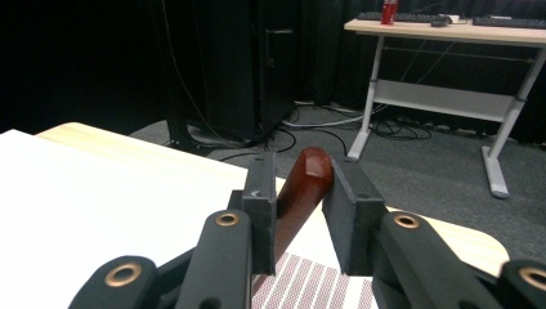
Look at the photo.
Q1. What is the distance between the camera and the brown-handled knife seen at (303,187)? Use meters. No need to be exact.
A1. 0.1

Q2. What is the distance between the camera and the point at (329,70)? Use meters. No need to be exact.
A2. 2.1

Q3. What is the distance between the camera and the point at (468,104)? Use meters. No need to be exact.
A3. 1.6

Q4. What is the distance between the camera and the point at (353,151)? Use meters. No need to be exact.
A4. 1.7

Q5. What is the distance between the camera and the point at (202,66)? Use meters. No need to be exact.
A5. 1.5

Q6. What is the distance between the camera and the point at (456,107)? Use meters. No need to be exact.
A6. 1.7

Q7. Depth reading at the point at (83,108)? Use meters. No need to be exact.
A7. 1.2

